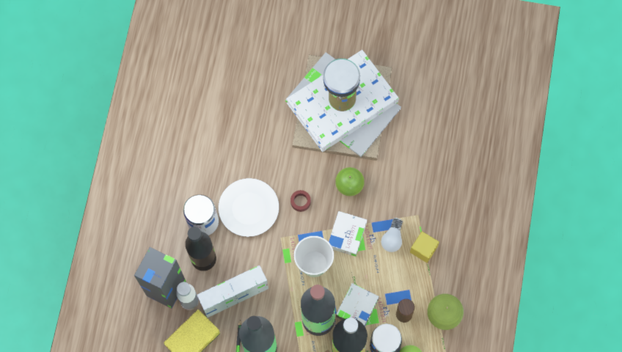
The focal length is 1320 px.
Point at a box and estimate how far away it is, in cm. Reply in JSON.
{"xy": [159, 277], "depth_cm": 288.8}
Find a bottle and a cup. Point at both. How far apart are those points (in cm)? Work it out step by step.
Bottle: pixel (317, 310), depth ≈ 285.4 cm
Cup: pixel (313, 256), depth ≈ 311.2 cm
Gap in the image plane ≈ 10.2 cm
Depth gap = 311.2 - 285.4 = 25.8 cm
Total distance = √(gap in the image plane² + depth gap²) = √(10.2² + 25.8²) = 27.7 cm
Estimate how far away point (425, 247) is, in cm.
307.0
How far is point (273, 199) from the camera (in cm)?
314.8
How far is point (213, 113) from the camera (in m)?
3.230
